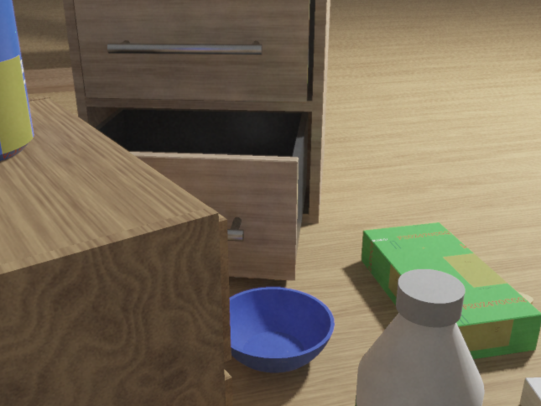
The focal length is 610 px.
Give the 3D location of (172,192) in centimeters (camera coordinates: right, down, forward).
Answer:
(-5.1, -0.5, 31.0)

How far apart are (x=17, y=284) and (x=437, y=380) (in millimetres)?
190

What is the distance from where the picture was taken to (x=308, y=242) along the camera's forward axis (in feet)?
2.314

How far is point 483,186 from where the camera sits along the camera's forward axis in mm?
859

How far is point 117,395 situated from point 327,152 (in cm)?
74.3

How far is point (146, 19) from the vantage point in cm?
66.0

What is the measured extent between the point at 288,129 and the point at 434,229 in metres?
0.239

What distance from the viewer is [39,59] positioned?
174.2 cm

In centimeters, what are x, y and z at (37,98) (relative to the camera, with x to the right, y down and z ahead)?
(-19.1, -8.5, 48.7)

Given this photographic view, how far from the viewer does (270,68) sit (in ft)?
2.191

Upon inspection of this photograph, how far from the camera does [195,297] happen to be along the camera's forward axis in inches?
11.67

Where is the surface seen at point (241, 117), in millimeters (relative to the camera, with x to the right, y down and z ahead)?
(-39, -112, 792)

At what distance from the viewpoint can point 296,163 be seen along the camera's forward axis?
0.552m

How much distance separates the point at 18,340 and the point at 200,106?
0.489 m

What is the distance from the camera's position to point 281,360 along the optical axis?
46.3 cm

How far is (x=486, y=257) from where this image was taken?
67.7 centimetres
